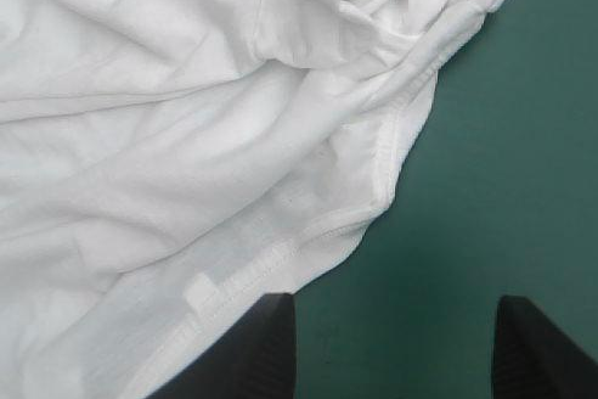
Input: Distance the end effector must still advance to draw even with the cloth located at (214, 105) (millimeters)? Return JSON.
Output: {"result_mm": 195}
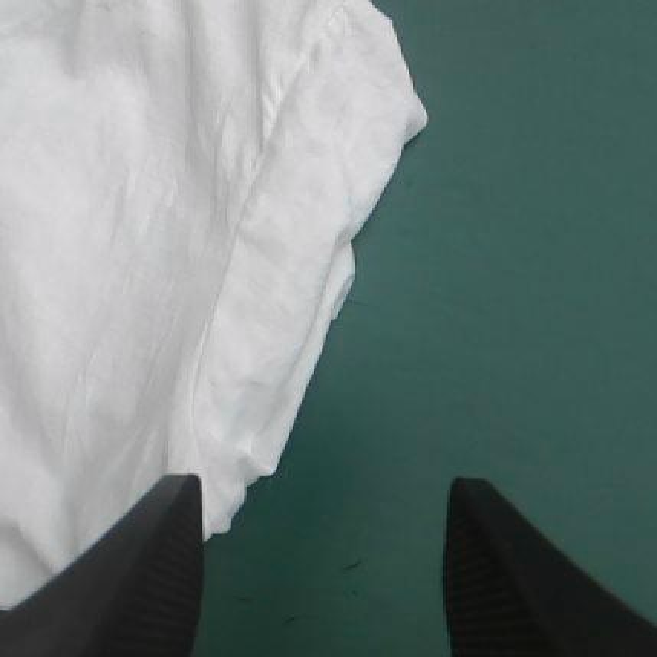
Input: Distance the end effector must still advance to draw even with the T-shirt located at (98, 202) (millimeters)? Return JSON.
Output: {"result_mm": 192}
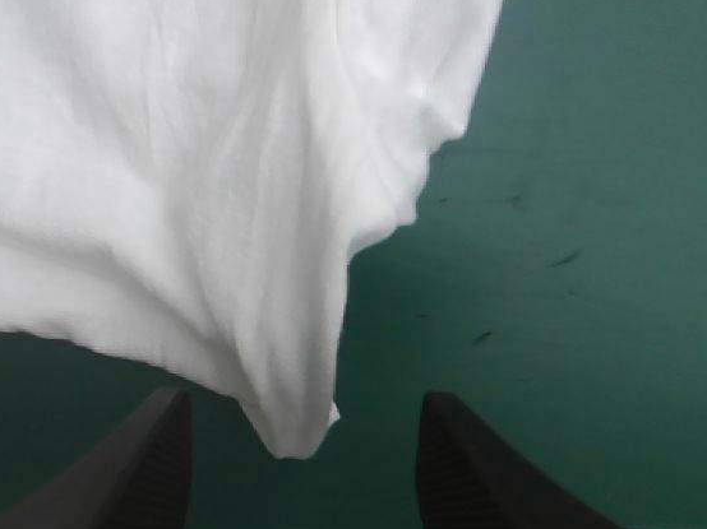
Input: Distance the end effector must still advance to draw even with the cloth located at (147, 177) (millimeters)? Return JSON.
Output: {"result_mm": 66}
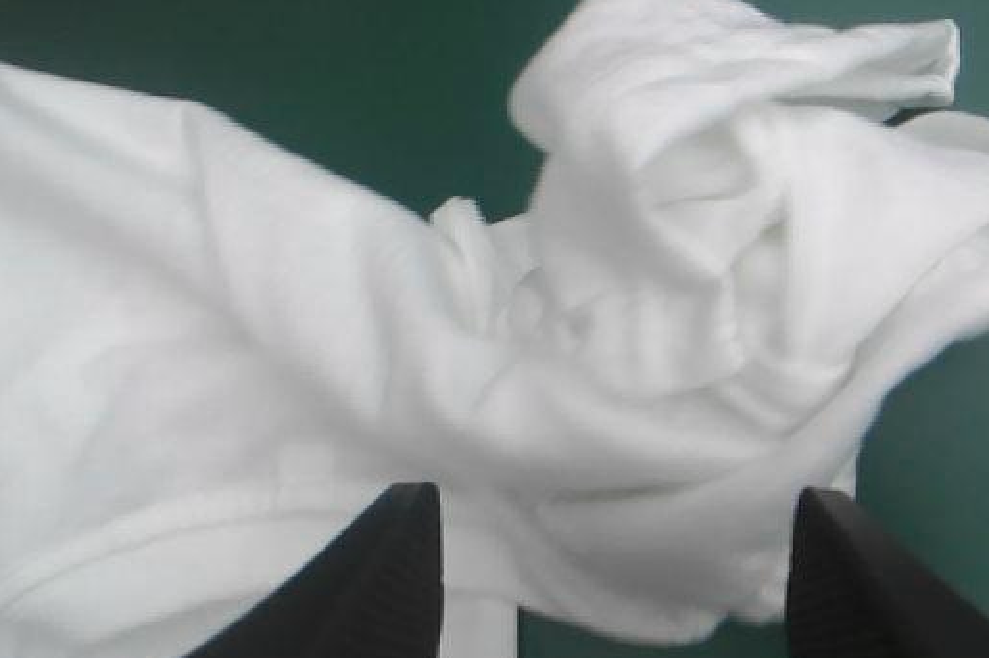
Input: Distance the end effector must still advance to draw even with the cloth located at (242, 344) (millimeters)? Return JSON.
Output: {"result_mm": 121}
